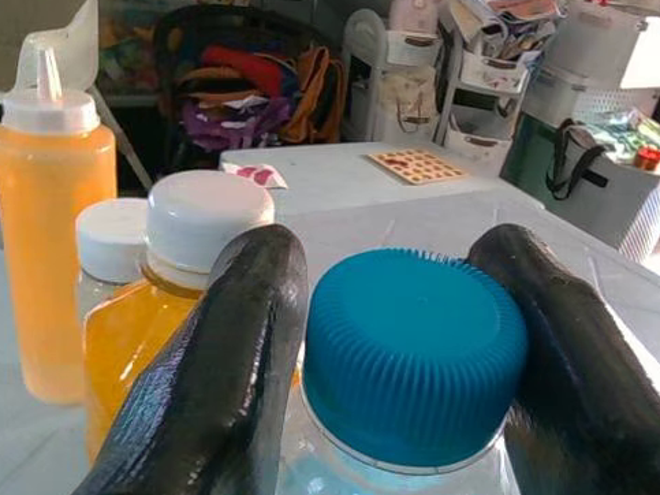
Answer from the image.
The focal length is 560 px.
(1) The bottle located at [52, 149] is fixed. To meet it, should the blue ribbed cap located at [416, 341] go farther from the camera or closer to the camera? Reply with one of those two words.
Solution: farther
(2) If the camera stays put, does the bottle located at [52, 149] need to go right or left to end up horizontally centred?
Solution: right
(3) Keeping the bottle located at [52, 149] where it is, which way must the blue ribbed cap located at [416, 341] be moved to reach it, right or left?
Solution: left
(4) Is the blue ribbed cap located at [416, 341] too big across to fit between gripper fingers set to 6.5 cm?
Solution: no
(5) To place the bottle located at [52, 149] at the blue ribbed cap located at [416, 341], would a person move it down or up in the picture?
Solution: down
